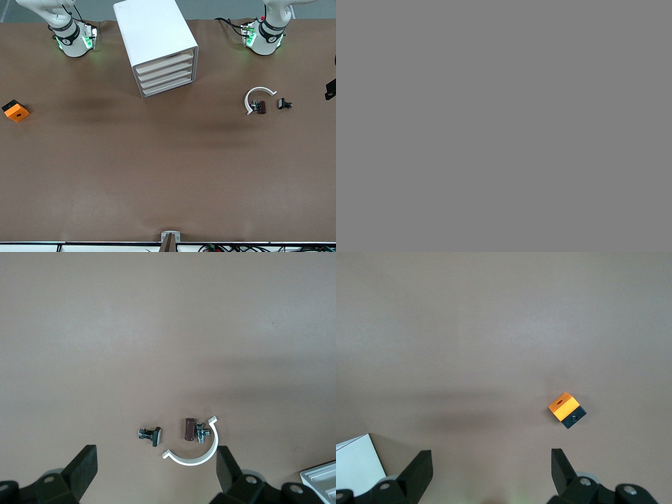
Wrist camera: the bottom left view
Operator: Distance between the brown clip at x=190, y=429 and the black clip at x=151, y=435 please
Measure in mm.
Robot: About 115 millimeters.
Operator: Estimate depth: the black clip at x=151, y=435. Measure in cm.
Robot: About 59.5 centimeters.
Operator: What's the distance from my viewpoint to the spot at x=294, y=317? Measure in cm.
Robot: About 54.9 centimeters.
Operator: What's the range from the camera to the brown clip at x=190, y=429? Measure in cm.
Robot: About 58.5 centimeters.
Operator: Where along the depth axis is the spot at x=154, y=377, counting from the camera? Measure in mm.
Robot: About 586 millimeters.
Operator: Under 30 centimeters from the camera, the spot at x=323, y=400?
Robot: No.
